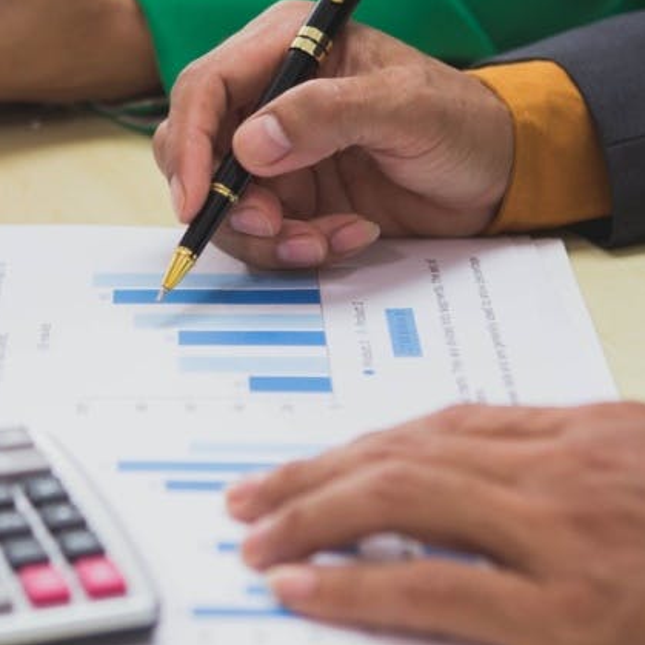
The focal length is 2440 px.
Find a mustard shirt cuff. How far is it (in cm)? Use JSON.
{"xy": [547, 150], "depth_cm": 83.0}
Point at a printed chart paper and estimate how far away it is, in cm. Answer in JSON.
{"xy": [219, 427], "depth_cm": 71.4}
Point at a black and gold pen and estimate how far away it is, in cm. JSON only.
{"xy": [294, 71], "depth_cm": 81.9}
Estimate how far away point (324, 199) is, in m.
0.844
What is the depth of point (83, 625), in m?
0.630
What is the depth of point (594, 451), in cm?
66.1
